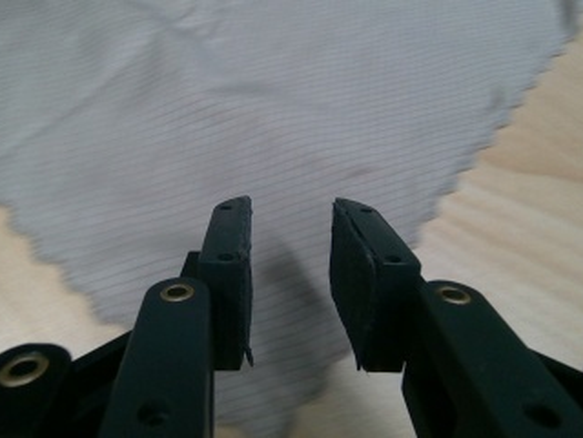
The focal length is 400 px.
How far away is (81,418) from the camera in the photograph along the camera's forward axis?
5.5 cm

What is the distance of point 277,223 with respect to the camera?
12.9cm

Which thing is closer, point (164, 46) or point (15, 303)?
point (15, 303)

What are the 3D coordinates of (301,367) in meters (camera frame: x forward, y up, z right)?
(0.109, -0.041, 0.003)

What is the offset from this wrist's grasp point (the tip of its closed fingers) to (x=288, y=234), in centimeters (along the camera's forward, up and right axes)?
(1.5, 0.2, -0.1)

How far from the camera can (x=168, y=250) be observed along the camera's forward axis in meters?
0.120

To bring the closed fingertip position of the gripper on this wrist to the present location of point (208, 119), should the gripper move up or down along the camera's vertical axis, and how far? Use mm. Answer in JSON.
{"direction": "up", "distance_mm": 43}

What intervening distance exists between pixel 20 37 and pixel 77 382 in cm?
16.2

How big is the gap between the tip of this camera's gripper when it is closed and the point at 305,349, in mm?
30

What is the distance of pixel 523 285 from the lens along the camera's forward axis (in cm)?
12.8

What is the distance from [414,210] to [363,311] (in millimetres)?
67

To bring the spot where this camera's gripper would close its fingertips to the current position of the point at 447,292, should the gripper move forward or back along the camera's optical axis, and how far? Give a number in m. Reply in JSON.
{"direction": "back", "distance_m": 0.041}

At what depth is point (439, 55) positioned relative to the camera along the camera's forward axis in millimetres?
174

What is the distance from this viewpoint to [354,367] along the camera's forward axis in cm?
11.1

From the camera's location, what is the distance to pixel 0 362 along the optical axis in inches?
2.10

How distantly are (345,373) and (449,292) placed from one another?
0.050 m

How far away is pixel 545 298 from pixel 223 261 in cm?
10.7

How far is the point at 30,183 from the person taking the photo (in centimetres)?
12.6

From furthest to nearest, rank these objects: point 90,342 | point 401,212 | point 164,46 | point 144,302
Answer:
point 164,46
point 401,212
point 90,342
point 144,302

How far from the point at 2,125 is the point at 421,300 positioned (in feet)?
0.494

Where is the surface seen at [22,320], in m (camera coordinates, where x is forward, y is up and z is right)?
(0.106, -0.029, -0.076)

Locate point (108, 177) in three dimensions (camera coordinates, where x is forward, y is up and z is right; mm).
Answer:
(129, 14, -62)

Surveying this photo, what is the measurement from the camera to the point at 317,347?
4.42 inches

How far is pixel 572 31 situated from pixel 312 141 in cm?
14.0

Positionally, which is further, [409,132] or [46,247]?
[409,132]

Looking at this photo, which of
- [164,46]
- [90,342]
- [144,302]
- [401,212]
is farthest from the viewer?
[164,46]

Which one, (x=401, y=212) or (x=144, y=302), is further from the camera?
(x=401, y=212)
